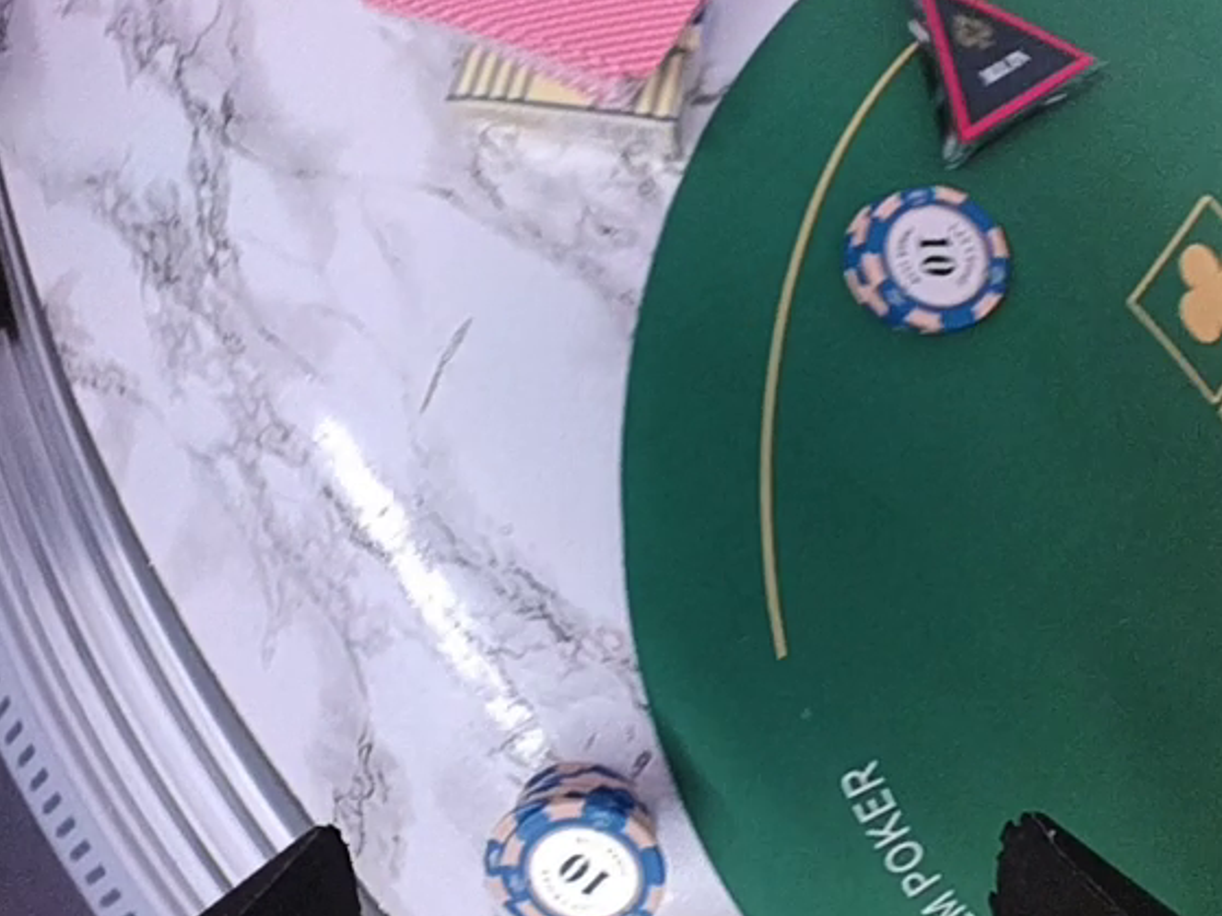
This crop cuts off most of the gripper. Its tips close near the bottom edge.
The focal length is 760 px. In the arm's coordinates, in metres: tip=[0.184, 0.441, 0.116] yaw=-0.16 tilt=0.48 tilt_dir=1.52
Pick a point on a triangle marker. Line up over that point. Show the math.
Triangle marker: at (1000, 64)
Where the gripper would land: (697, 702)
Gap right in the picture ≈ 0.092 m
Gap up in the picture ≈ 0.179 m
Picture right, in the arm's axes = (cos(yaw), sin(yaw)) = (cos(-0.16), sin(-0.16)) = (0.987, -0.159)
Picture up, in the arm's axes = (-sin(yaw), cos(yaw)) = (0.159, 0.987)
Move = gap right · picture right + gap up · picture up = 0.092 · (0.987, -0.159) + 0.179 · (0.159, 0.987) = (0.119, 0.162) m
Target = tip + move = (0.184, 0.441) + (0.119, 0.162) = (0.303, 0.603) m
Length of the move = √(0.119² + 0.162²) = 0.201 m
Already lined up (within 0.02 m)? 0.201 ≥ 0.02, so no
